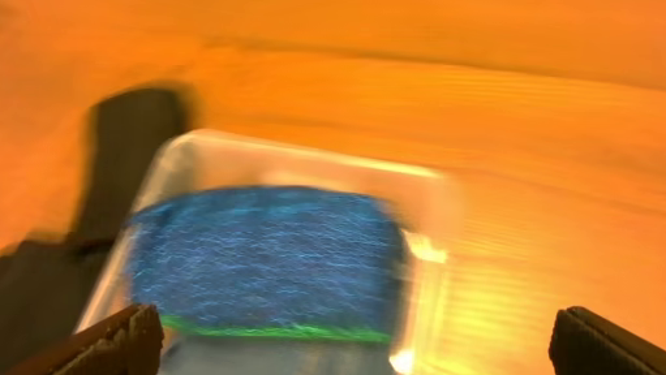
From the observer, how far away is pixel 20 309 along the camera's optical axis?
0.49 metres

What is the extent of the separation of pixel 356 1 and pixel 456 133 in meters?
0.21

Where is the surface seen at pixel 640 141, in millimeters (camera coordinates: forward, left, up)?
(471, -361, 54)

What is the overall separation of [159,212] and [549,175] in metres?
0.42

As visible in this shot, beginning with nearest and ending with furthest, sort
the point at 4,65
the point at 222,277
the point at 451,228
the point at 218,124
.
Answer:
the point at 222,277 → the point at 451,228 → the point at 218,124 → the point at 4,65

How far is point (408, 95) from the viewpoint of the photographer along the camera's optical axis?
0.56 m

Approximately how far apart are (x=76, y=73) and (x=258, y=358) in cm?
58.1

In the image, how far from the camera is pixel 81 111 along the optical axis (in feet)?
2.17

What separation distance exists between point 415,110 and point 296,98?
0.17 metres

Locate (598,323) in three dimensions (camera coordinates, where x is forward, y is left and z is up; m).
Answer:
(0.079, -0.051, -0.026)

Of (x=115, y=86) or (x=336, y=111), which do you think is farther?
(x=115, y=86)

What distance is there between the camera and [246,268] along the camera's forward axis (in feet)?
1.18

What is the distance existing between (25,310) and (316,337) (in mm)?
351

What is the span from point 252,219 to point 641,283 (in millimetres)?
390

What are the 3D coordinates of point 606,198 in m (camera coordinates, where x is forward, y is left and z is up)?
(0.452, -0.304, -0.012)

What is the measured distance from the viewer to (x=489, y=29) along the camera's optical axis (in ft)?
1.66

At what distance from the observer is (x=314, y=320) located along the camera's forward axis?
1.128 ft

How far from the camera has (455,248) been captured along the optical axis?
464 mm

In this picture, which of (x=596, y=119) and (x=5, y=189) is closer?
(x=596, y=119)

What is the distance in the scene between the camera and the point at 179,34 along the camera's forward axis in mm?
693

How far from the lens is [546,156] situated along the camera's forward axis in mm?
486

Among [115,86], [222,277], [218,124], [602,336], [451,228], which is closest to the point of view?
[602,336]

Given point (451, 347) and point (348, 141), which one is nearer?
point (451, 347)
